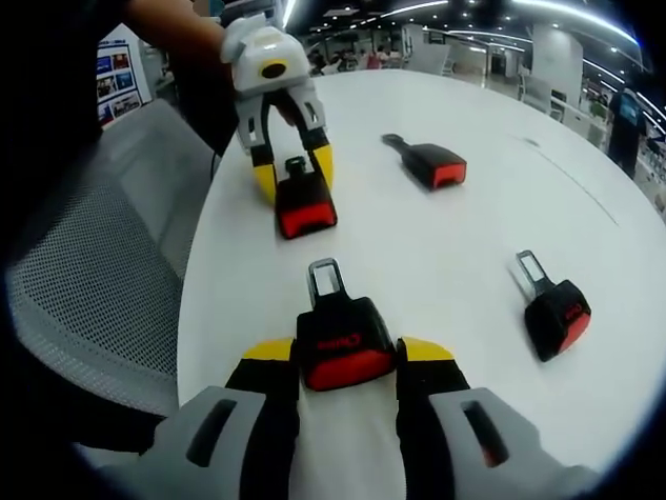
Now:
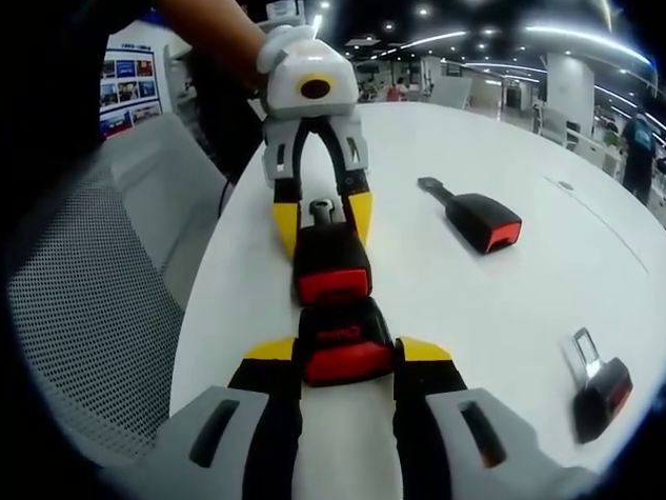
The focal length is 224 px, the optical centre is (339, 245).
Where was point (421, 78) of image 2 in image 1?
[402, 45]
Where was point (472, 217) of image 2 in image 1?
[422, 161]
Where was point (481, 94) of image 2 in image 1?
[464, 60]
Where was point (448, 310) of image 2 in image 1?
[398, 231]
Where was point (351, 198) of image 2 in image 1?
[315, 151]
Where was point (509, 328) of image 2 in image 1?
[453, 246]
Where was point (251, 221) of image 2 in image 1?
[239, 183]
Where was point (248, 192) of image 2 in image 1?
[234, 161]
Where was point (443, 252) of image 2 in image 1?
[397, 190]
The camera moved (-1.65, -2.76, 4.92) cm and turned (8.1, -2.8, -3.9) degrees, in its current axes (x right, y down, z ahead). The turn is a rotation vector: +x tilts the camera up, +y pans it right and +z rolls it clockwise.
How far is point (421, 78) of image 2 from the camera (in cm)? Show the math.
Same point in image 1: (402, 45)
Lens distortion: too large to triangulate
Depth ≈ 444.9 cm
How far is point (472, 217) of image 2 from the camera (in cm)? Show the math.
Same point in image 1: (422, 161)
Lens distortion: too large to triangulate
Depth ≈ 17.7 cm
